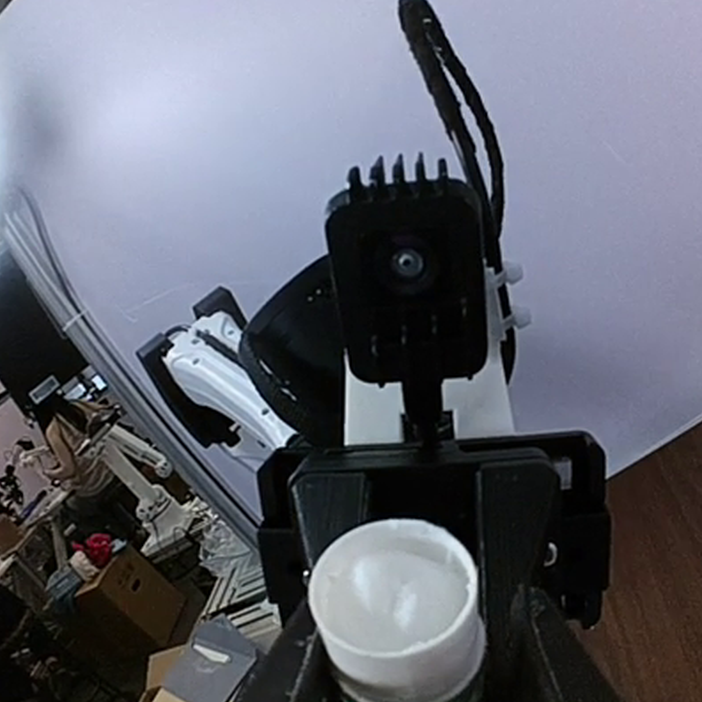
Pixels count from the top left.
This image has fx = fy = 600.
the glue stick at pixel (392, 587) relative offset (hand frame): 0 cm left, 3 cm up, 1 cm back
